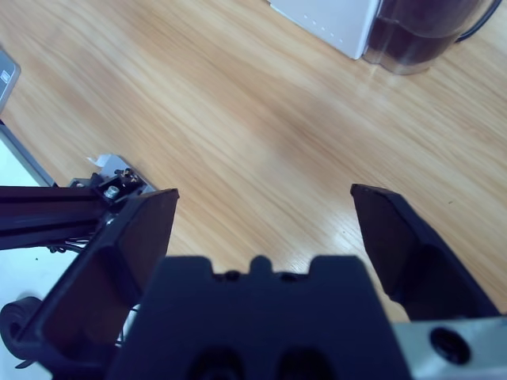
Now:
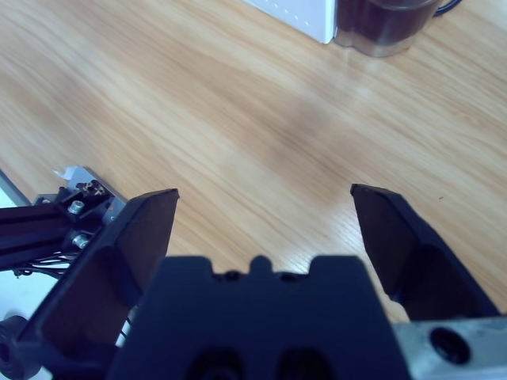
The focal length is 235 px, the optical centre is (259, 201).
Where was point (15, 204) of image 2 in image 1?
[41, 185]
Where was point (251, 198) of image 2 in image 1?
[277, 193]
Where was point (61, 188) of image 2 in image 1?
[94, 174]
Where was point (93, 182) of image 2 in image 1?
[128, 170]
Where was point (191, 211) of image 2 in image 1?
[219, 203]
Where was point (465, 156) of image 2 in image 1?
[473, 166]
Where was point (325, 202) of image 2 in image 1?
[345, 200]
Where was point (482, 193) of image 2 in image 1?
[486, 200]
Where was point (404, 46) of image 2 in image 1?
[424, 67]
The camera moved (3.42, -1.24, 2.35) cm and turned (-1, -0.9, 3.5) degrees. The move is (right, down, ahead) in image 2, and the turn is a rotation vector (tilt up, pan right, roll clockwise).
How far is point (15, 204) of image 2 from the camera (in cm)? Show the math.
Match in image 1: (41, 185)
Lens distortion: too large to triangulate
Depth ≈ 35.7 cm
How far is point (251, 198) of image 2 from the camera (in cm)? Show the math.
Match in image 1: (277, 193)
Lens distortion: small
Without the rotation = (277, 193) rotated by (1, 0.9, -3.5) degrees = (280, 188)
Parallax in x = 280 − 251 = 29 px
Pixels from centre = 280 − 259 = 21 px
Depth = (focal length × move right − pixels from centre × move ahead) / parallax = (235 × 3.42 − 21 × 2.35) / 29 = (803.7 − 49.35) / 29 = 754.35 / 29 = 26.0 cm
